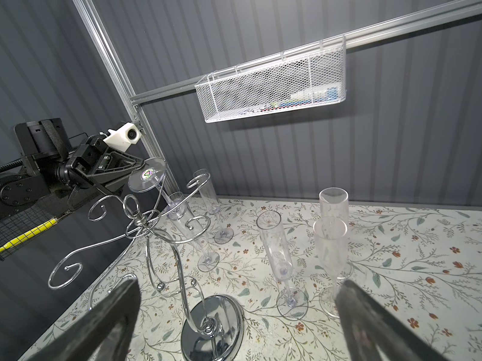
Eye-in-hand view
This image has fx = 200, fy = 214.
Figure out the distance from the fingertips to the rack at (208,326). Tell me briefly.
Around 45.0 centimeters to the rack at (208,326).
